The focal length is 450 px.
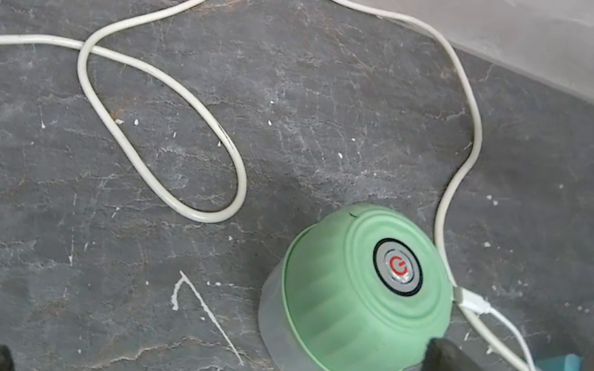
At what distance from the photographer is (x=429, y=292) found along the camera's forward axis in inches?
10.43

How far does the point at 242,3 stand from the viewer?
0.487 m

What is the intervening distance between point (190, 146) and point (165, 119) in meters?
0.032

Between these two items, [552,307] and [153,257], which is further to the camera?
[552,307]

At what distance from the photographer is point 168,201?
0.335 metres

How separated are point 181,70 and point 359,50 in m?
0.222

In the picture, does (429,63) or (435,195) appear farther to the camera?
(429,63)

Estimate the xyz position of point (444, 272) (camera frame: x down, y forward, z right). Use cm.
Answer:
(4.2, 27.8, 7.8)

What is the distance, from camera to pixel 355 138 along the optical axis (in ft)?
1.511

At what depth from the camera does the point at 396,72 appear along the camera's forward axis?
21.21 inches

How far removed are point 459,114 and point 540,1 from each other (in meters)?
0.197

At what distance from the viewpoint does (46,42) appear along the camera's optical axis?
1.165 ft

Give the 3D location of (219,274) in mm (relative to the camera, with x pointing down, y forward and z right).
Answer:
(59, 337, -59)

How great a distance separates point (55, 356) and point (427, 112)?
1.384 feet

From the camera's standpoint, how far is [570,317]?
0.467 meters

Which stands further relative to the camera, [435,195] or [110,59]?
[435,195]

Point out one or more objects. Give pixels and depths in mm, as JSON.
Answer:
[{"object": "mint green grinder", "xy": [360, 292], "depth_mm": 249}]

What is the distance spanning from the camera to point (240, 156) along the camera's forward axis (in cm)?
39.3
